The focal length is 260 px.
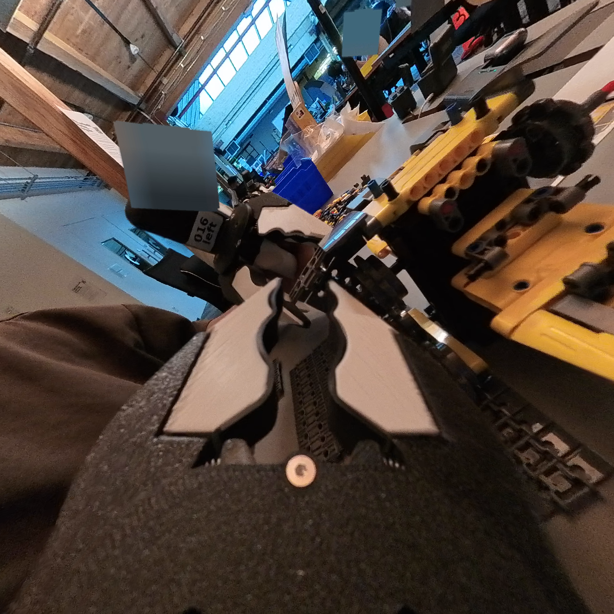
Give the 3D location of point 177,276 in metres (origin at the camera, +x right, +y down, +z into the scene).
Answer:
(-0.676, -0.158, 1.350)

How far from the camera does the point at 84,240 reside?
12.719 ft

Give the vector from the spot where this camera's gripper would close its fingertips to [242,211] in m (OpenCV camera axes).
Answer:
(-0.062, -0.078, 0.096)

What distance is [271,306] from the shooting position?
11.1cm

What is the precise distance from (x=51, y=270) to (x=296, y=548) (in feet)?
14.92

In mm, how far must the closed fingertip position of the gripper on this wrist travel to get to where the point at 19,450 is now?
275

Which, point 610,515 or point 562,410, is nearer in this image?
point 610,515

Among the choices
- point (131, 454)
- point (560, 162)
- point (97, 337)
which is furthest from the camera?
point (97, 337)

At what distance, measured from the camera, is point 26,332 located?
29.5 cm

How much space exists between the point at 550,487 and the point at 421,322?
9.4cm

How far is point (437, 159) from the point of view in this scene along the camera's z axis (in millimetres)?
112

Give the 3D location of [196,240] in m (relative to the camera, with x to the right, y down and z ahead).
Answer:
(-0.108, -0.065, 0.252)

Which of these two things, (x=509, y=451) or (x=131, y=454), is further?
(x=509, y=451)

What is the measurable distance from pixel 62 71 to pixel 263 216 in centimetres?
516.7

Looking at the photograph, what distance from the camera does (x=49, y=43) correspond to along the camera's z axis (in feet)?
9.08

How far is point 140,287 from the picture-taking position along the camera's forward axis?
4.12 m

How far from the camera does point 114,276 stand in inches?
153.05

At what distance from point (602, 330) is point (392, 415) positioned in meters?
0.07

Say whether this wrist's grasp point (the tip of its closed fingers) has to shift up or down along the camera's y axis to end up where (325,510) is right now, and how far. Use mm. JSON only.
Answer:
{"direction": "down", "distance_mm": 51}

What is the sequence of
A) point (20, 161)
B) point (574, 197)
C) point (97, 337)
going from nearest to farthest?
point (574, 197) → point (97, 337) → point (20, 161)

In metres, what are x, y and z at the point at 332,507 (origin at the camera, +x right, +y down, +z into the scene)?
(0.005, 0.037, 0.047)

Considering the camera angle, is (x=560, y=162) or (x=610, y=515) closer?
(x=610, y=515)

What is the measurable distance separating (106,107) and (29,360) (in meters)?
6.19

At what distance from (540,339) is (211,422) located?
0.11m

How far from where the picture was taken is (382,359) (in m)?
0.08

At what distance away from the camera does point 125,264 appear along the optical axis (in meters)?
4.24

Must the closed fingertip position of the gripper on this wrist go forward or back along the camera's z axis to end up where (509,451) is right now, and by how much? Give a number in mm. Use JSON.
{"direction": "back", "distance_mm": 23}
